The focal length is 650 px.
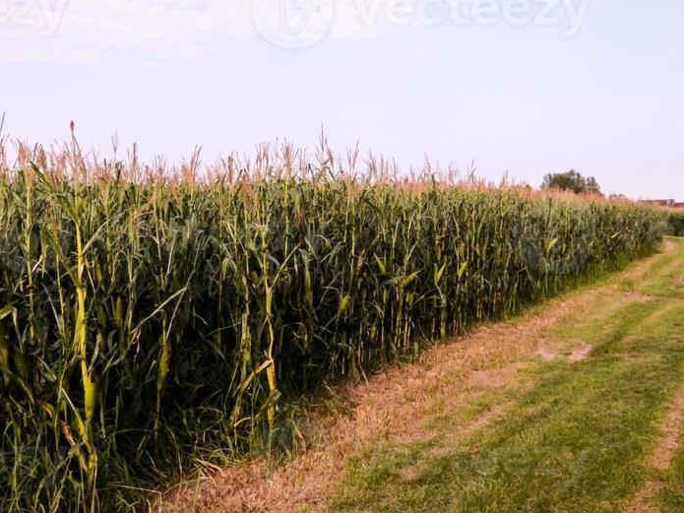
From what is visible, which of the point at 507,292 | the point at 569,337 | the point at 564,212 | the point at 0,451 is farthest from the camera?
the point at 564,212

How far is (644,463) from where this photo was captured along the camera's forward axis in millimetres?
4747

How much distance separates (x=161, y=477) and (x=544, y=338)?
6118mm

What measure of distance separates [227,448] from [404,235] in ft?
12.4

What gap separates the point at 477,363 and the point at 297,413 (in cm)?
274

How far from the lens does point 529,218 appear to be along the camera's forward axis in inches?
495

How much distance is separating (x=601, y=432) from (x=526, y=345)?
320 cm

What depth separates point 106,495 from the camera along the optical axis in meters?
4.05

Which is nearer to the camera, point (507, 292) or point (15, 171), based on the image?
point (15, 171)

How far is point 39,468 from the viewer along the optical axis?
12.4 ft

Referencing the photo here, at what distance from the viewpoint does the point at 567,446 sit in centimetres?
508

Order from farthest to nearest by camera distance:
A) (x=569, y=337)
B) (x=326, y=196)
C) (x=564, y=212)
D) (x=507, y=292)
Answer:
(x=564, y=212)
(x=507, y=292)
(x=569, y=337)
(x=326, y=196)

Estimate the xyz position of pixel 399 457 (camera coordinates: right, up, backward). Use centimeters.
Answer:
(45, -157, -503)

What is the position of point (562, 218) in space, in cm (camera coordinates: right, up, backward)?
(487, 83, -1407)

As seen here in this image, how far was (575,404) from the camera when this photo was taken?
6.07 m

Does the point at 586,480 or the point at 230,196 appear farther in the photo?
the point at 230,196

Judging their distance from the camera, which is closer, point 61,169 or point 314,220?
point 61,169

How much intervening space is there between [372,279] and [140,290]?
3443 mm

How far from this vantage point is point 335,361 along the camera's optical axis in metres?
6.73

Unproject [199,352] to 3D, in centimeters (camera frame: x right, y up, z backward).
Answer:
(-109, -75, -502)

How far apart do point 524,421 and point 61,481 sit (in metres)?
3.75

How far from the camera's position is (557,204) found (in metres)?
14.0

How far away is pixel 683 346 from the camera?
324 inches
